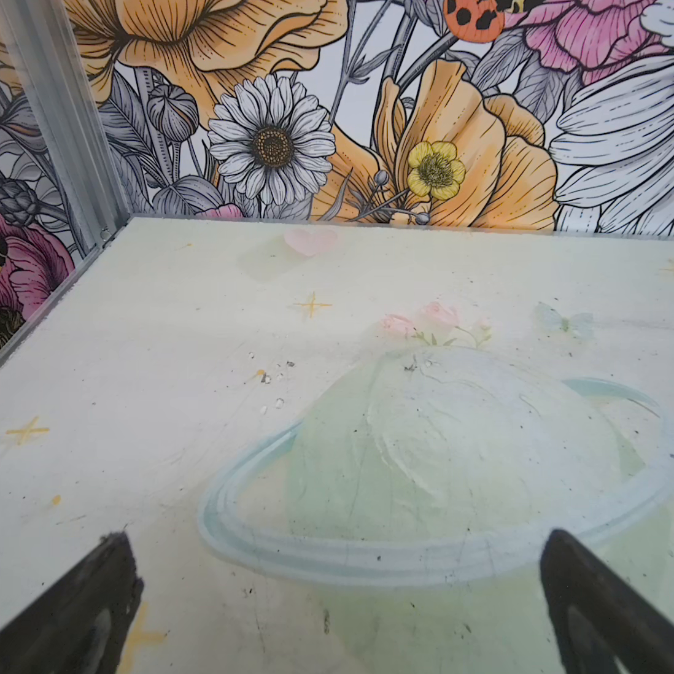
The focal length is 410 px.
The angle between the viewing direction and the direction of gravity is 48°.
